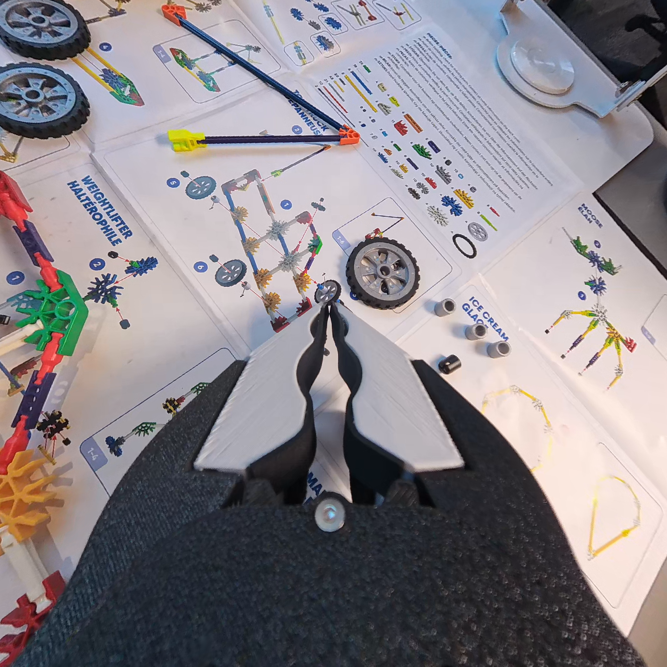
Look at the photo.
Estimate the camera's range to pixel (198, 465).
Estimated at 2.5 inches.
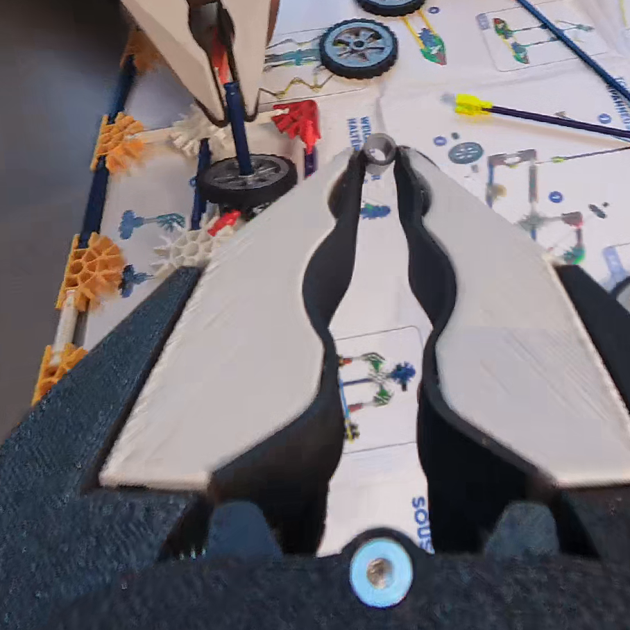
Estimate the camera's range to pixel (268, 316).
Estimated at 3.5 inches.
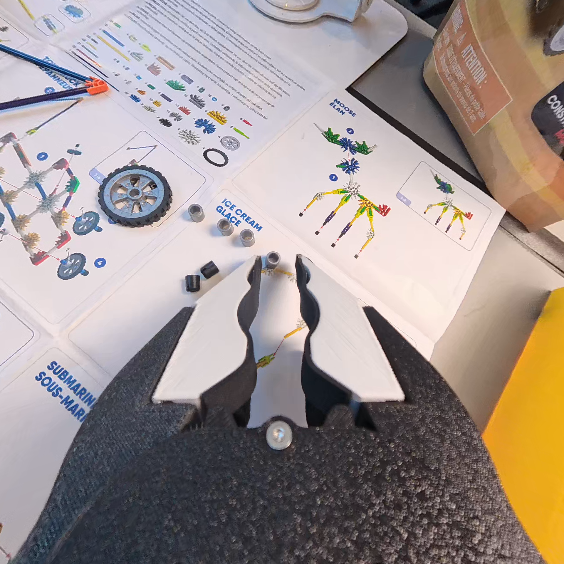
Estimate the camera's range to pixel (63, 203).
Estimated at 6.2 inches.
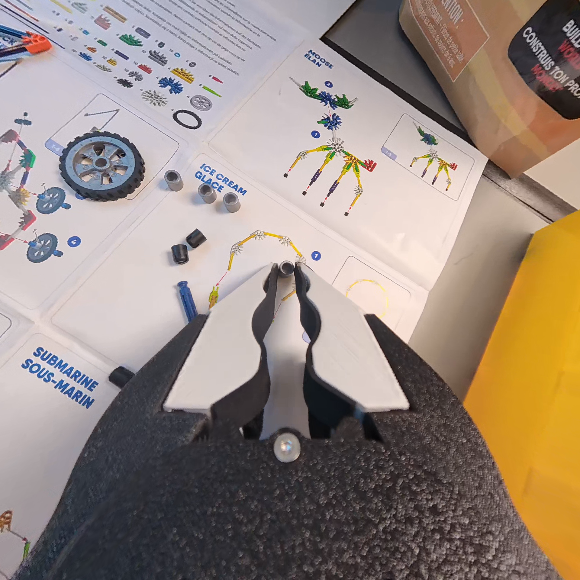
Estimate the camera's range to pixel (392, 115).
Estimated at 8.0 inches.
